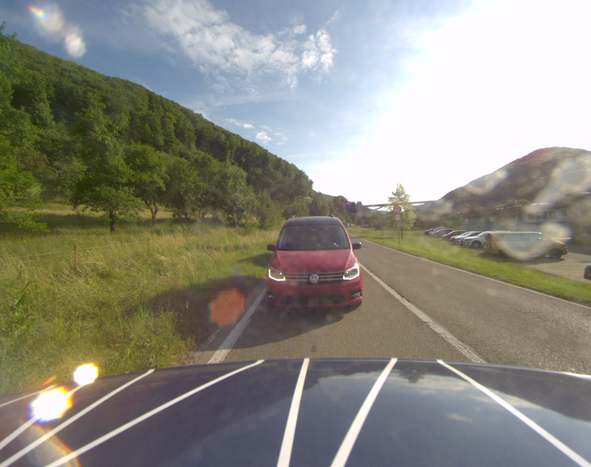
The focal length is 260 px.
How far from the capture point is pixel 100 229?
20.5 meters

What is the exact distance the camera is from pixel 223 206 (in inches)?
1138

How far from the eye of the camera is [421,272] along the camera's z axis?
28.6 ft

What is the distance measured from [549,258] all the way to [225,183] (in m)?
28.9

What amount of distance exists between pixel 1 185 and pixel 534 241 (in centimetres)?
2863

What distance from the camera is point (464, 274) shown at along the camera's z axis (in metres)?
8.24

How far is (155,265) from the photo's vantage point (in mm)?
10346

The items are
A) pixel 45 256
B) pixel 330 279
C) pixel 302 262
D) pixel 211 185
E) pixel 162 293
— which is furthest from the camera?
pixel 211 185

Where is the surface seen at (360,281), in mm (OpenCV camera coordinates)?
(1159, 851, 4572)

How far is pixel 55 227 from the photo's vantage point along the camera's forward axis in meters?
19.9

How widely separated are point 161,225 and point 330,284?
75.4 feet

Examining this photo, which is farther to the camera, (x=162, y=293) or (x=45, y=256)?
(x=45, y=256)

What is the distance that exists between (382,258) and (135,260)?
35.5 feet

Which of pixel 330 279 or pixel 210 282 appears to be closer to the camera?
pixel 330 279

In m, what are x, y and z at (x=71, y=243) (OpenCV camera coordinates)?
(-12.63, 0.54, 15.29)

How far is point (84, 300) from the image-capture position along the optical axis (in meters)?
5.18

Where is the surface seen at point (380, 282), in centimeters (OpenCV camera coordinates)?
(247, 142, 739)

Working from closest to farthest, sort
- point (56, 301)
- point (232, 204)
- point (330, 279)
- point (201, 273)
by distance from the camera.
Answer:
point (330, 279)
point (56, 301)
point (201, 273)
point (232, 204)

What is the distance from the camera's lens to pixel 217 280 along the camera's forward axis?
291 inches

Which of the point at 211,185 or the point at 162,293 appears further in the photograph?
the point at 211,185

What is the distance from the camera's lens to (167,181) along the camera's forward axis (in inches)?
928

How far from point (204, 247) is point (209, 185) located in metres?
13.7

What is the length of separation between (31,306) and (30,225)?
1140 cm
